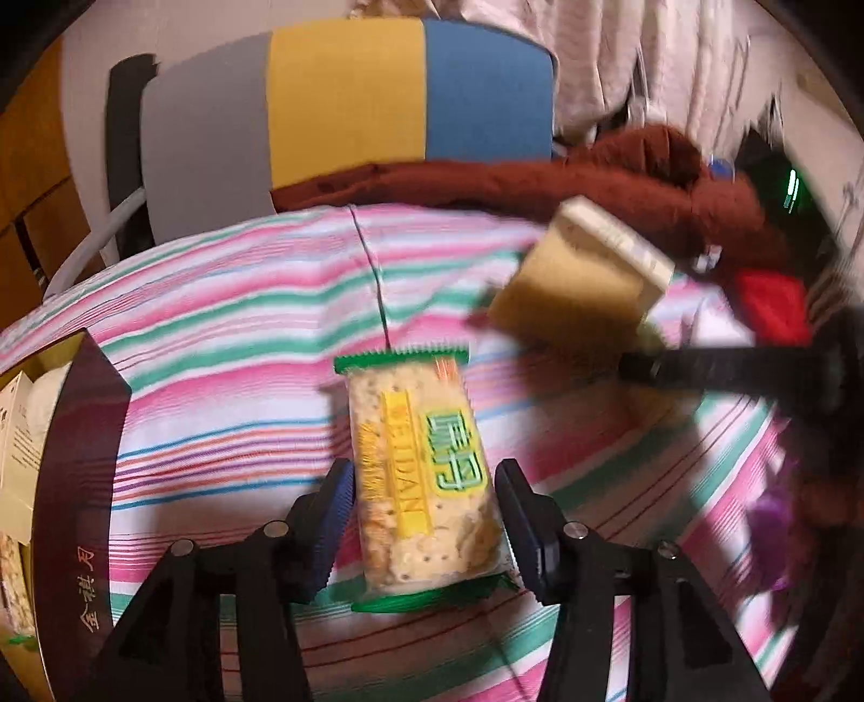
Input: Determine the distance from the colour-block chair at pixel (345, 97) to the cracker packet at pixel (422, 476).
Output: Estimated: 824 millimetres.
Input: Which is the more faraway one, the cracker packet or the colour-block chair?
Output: The colour-block chair is further.
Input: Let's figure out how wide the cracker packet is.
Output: Somewhere near 45 millimetres.
